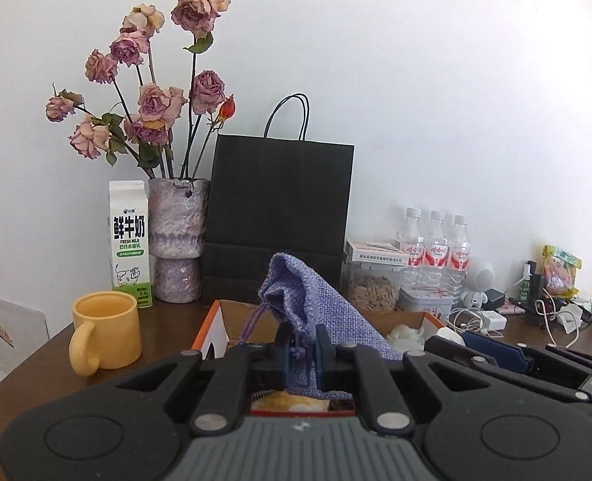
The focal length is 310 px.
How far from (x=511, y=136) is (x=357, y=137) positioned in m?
0.437

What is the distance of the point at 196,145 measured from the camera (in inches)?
24.21

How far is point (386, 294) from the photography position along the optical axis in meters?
0.574

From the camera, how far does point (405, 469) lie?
0.041 metres

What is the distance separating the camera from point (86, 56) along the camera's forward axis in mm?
576

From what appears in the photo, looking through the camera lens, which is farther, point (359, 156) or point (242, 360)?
point (359, 156)

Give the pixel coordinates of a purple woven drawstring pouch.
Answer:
[305,305]

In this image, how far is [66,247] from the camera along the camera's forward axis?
2.146ft

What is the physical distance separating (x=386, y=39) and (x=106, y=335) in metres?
0.794

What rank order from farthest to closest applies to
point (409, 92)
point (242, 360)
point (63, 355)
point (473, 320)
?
point (409, 92), point (473, 320), point (63, 355), point (242, 360)

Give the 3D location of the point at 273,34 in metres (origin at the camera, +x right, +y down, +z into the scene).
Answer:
(-0.054, -0.469, 0.597)

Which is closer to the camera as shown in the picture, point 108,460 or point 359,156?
point 108,460

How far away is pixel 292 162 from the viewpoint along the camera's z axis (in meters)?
0.547

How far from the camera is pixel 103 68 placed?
1.358 feet

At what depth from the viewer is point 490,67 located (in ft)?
2.024

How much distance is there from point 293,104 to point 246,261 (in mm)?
341

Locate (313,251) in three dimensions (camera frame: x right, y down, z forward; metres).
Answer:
(0.032, 0.019, 0.563)

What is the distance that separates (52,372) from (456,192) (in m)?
0.845

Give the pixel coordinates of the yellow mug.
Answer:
[107, 330]

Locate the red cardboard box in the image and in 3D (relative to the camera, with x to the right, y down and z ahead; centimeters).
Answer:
(211, 330), at (-10.4, 11.0, 36.3)
